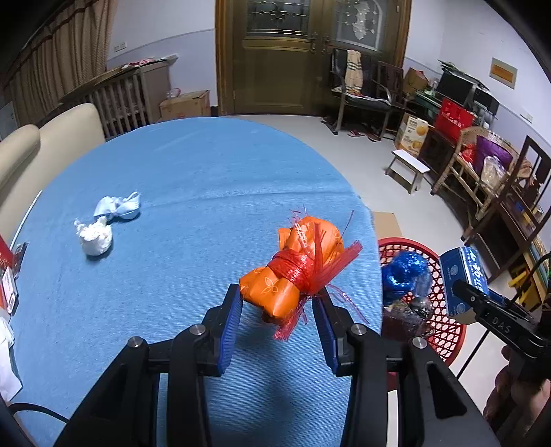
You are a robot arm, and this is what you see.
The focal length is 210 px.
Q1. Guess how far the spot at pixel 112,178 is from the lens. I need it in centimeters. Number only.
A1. 34

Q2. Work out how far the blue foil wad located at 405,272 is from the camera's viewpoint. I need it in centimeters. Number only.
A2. 29

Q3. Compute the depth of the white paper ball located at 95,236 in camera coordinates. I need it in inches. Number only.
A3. 8

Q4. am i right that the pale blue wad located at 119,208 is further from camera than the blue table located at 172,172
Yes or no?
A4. no

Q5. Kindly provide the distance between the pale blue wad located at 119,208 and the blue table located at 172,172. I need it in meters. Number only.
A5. 0.13

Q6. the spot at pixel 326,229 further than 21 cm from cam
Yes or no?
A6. no

